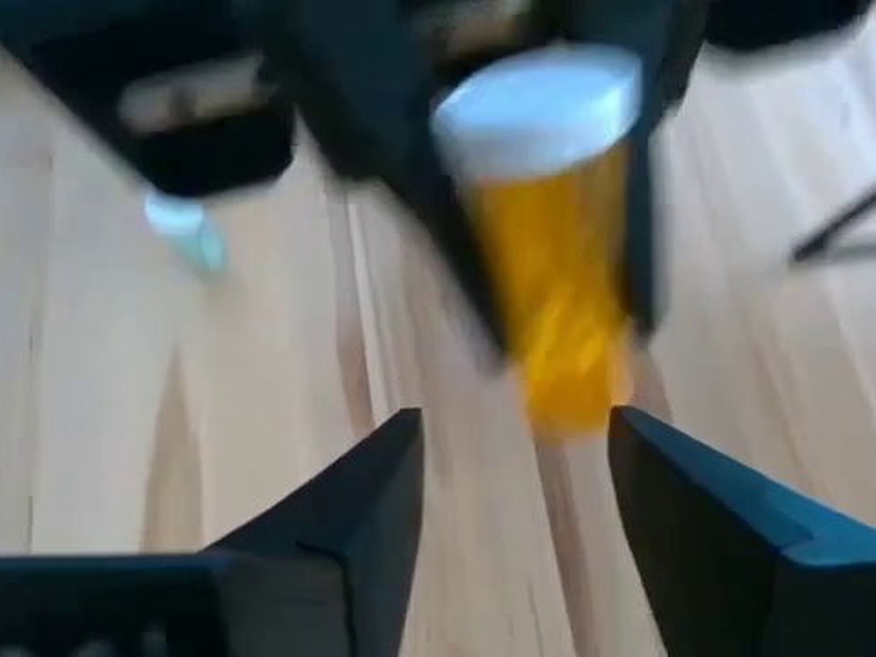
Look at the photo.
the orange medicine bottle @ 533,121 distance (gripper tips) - 2.1 in
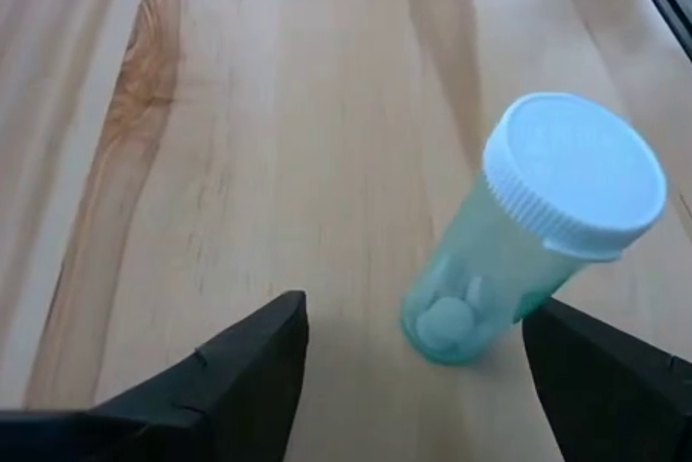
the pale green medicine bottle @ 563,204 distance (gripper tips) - 1.9 in
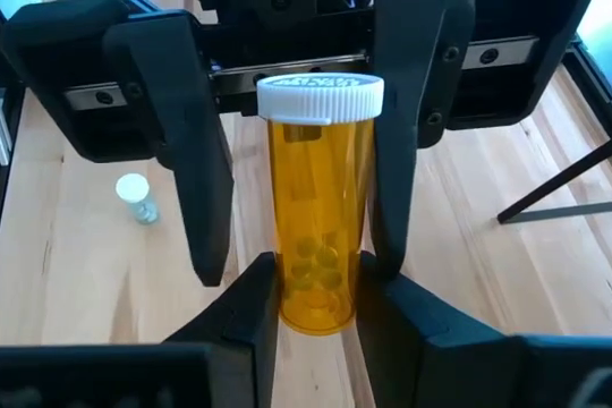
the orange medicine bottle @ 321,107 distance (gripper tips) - 2.0 in
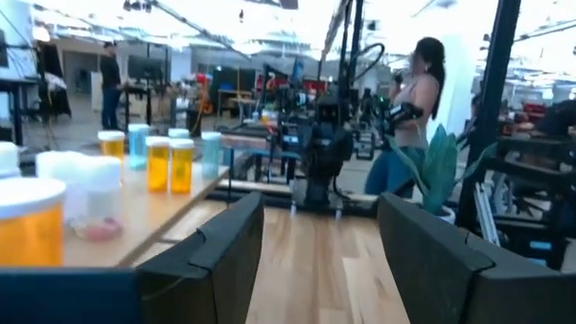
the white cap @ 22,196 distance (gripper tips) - 6.0 in
